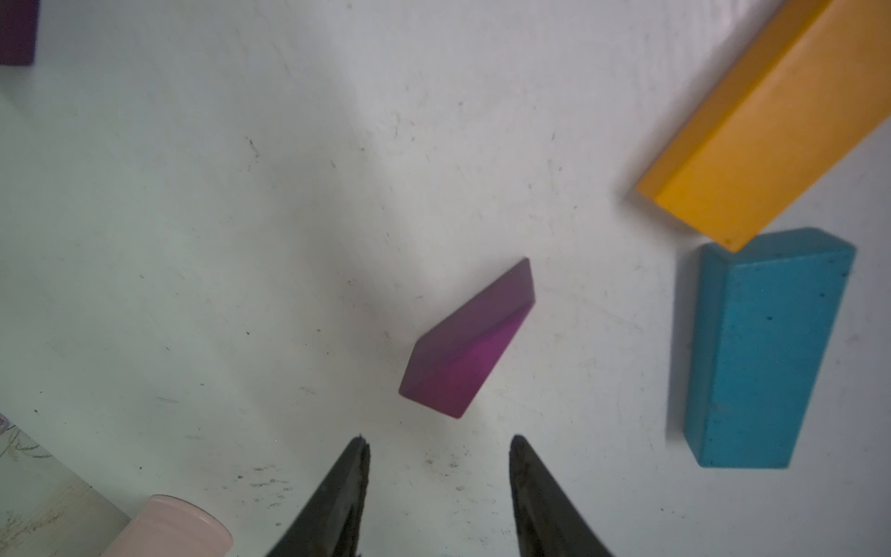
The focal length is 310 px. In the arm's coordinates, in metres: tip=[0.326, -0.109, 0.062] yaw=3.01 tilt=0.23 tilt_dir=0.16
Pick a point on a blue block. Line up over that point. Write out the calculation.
Blue block: pixel (771, 291)
Spot straight below the gripper: (466, 335)
Error right in the picture: about 0.091 m
Error up in the picture: about 0.040 m
Picture right, in the arm's axes = (cos(yaw), sin(yaw)) = (cos(3.01), sin(3.01)) = (-0.991, 0.131)
Picture up, in the arm's axes = (-sin(yaw), cos(yaw)) = (-0.131, -0.991)
Move = error right * picture right + error up * picture up = 0.091 * (-0.991, 0.131) + 0.040 * (-0.131, -0.991) = (-0.095, -0.028) m
Target = tip + move = (0.326, -0.109) + (-0.095, -0.028) = (0.231, -0.137) m
Distance to move = sqrt((-0.095)^2 + (-0.028)^2) = 0.099 m
Lined up before the move (within 0.02 m)? 0.099 >= 0.02, so no
